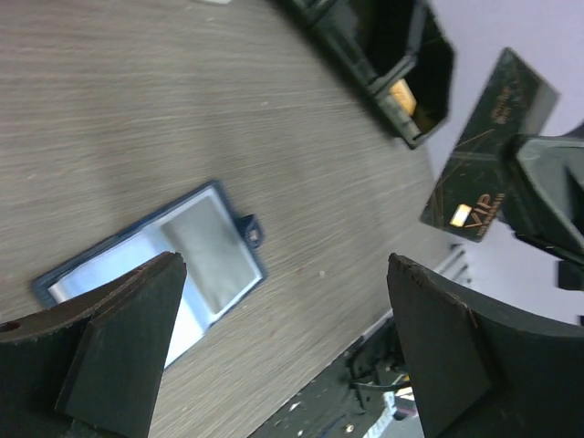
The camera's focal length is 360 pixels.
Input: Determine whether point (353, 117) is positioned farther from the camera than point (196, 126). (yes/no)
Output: yes
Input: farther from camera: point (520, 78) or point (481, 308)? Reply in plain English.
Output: In this photo, of point (520, 78) and point (481, 308), the more distant one is point (520, 78).
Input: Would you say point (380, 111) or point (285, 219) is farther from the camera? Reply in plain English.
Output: Of point (380, 111) and point (285, 219), the one farther from the camera is point (380, 111).
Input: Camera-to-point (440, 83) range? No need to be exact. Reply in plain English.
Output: Point (440, 83) sits 55 cm from the camera.
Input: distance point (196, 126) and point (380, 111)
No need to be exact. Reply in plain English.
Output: A string stretched from point (196, 126) to point (380, 111) would measure 28 cm.
